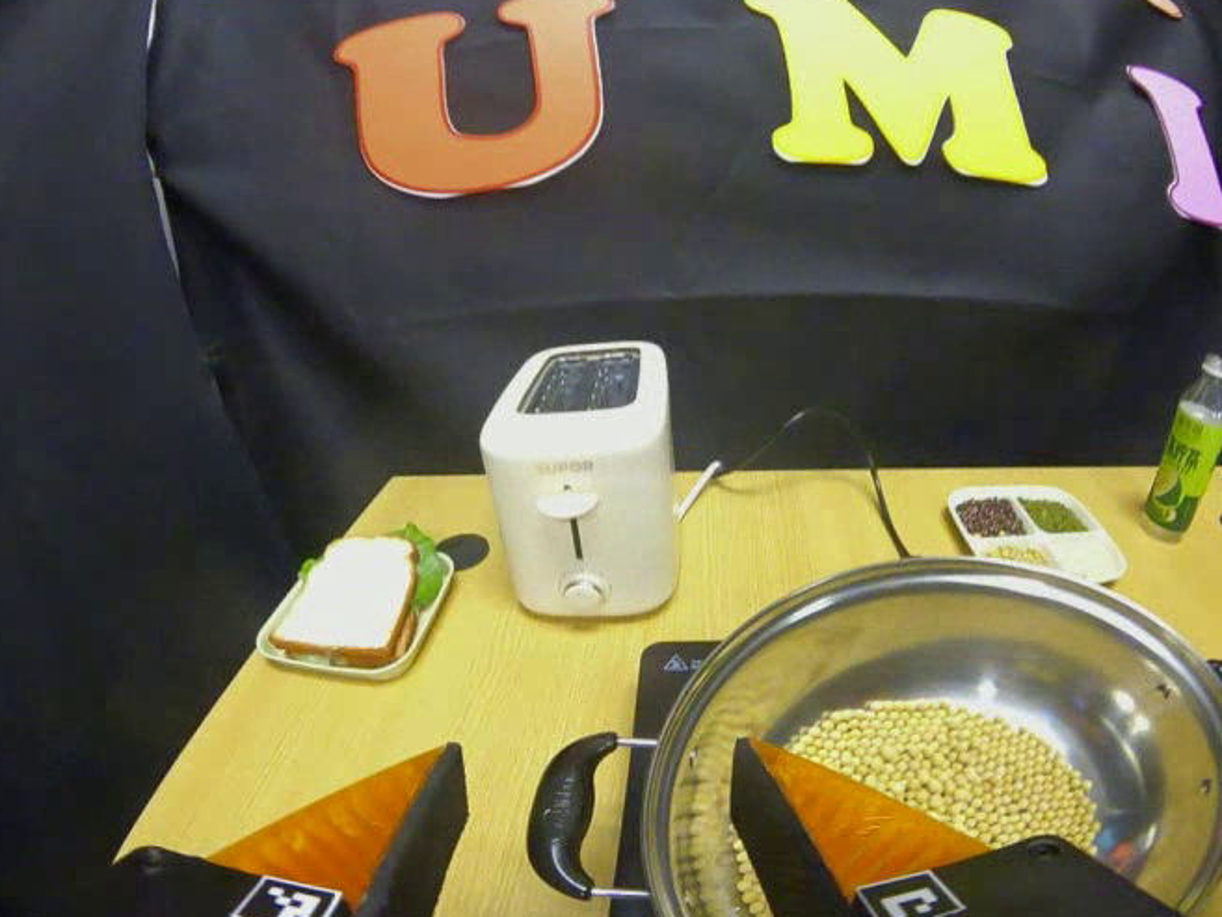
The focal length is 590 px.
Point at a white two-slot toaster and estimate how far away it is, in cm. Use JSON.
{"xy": [575, 436], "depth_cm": 35.0}
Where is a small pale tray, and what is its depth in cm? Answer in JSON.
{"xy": [285, 659], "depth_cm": 36.8}
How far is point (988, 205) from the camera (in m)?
0.477
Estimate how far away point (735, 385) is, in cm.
62.0
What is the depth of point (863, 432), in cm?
63.4
